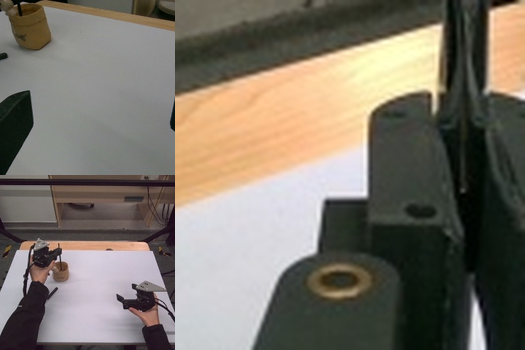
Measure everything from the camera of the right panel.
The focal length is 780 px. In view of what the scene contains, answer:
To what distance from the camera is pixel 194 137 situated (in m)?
0.40

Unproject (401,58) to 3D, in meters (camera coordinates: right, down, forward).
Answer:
(0.031, -0.069, 0.457)

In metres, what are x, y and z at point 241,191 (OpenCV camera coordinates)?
(-0.048, 0.006, 0.344)

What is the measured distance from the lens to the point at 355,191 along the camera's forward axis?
1.150ft

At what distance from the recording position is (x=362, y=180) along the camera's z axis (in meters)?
0.35

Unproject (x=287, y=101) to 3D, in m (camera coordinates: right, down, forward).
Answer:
(-0.034, -0.040, 0.422)

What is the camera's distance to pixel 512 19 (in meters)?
0.49

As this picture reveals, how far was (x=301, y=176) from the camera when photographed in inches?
13.95

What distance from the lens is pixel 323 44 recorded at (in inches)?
58.43

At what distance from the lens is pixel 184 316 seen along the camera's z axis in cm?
29.7

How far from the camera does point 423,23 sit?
1.56 metres

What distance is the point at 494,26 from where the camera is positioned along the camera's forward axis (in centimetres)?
48.9
